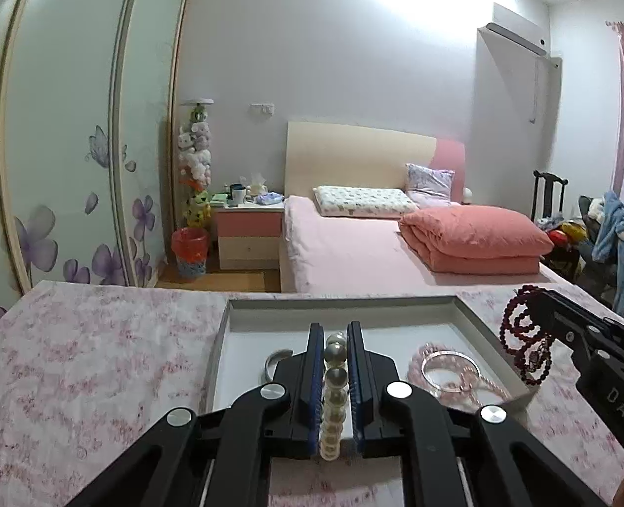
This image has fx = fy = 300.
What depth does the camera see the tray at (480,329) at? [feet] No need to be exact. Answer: 1ft.
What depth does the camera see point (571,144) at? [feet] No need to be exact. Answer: 6ft.
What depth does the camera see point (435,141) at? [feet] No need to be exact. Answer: 7ft.
